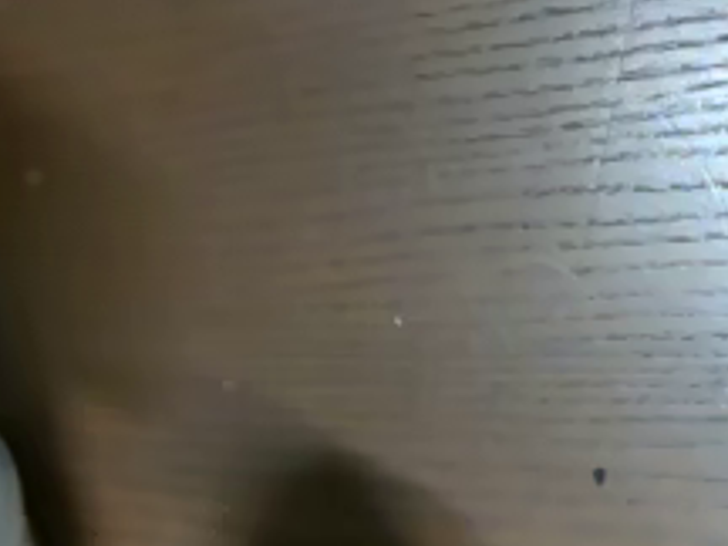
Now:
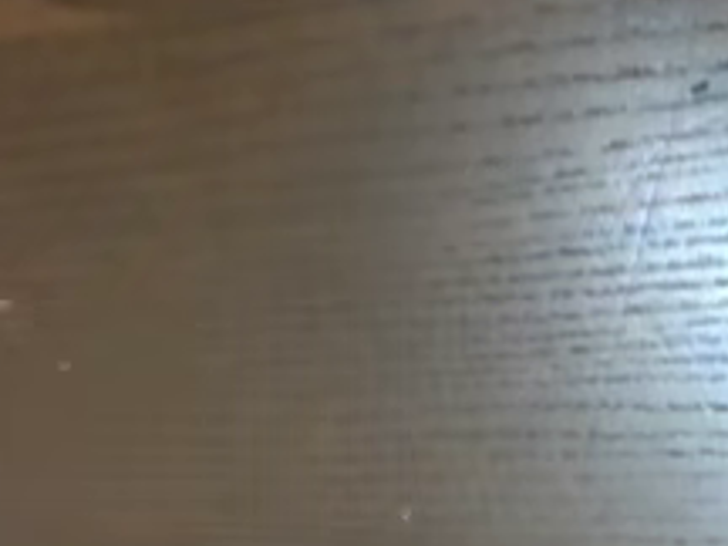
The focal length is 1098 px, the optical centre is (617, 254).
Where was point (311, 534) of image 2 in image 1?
[303, 346]
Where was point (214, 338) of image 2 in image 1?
[182, 135]
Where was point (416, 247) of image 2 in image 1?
[388, 16]
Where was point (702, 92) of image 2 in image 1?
out of view
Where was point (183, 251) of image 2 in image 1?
[139, 36]
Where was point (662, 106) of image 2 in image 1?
out of view
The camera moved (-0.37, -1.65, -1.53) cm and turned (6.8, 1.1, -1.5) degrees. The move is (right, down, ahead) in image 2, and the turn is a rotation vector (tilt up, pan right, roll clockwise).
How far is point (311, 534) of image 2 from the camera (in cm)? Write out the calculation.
Same point in image 1: (303, 346)
Lens distortion: small
Corrected for the turn = (303, 346) rotated by (-6.8, -1.1, 1.5) degrees = (270, 471)
Parallax in y = 471 - 534 = -63 px
Pixels from centre = 471 - 254 = 217 px
Depth = (focal length * move down - pixels from centre * move ahead) / parallax = (1098 * (-1.65) - 217 * (-1.53)) / (-63) = (-1811.7 - (-332.01)) / (-63) = -1479.69 / (-63) = 23.5 cm
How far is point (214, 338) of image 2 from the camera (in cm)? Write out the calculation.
Same point in image 1: (182, 135)
Lens distortion: small
Corrected for the turn = (182, 135) rotated by (-6.8, -1.1, 1.5) degrees = (162, 254)
Parallax in y = 254 - 338 = -84 px
Pixels from centre = 254 - 254 = 0 px
Depth = (focal length * move down - pixels from centre * move ahead) / parallax = (1098 * (-1.65) - 0 * (-1.53)) / (-84) = (-1811.7 - 0) / (-84) = -1811.7 / (-84) = 21.6 cm
